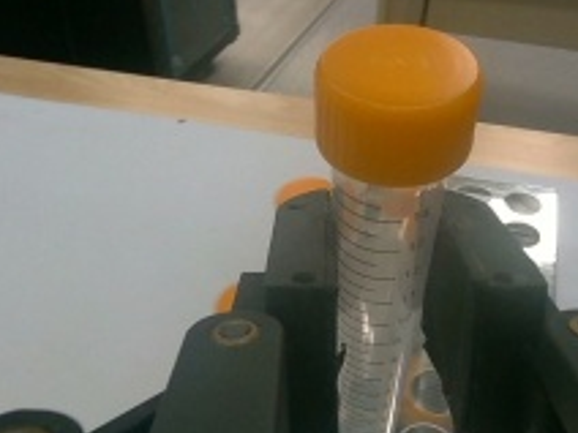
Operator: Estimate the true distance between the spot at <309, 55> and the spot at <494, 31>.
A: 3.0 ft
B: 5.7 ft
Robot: A
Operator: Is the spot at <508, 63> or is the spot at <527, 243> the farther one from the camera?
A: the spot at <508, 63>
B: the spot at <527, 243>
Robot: A
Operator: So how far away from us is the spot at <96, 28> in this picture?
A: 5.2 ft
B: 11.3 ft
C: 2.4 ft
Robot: A
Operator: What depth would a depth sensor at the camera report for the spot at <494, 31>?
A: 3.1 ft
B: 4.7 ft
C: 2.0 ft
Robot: B
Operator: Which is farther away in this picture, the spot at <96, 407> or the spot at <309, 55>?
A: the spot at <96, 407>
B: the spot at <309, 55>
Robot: B
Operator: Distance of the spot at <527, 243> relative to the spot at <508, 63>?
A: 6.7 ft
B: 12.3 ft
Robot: A
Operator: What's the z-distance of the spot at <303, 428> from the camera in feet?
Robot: 0.3 ft.
